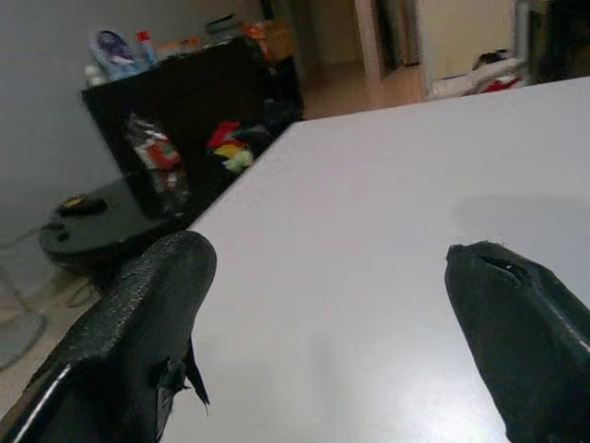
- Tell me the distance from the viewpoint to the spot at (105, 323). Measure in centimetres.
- roughly 6.2 cm
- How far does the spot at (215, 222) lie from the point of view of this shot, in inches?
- roughly 17.8 in
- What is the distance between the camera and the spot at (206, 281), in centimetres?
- roughly 9.7 cm
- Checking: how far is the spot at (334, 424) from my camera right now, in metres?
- roughly 0.204 m
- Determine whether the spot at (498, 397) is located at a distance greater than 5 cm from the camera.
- yes
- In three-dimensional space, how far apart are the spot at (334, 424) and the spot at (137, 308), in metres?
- roughly 0.175 m
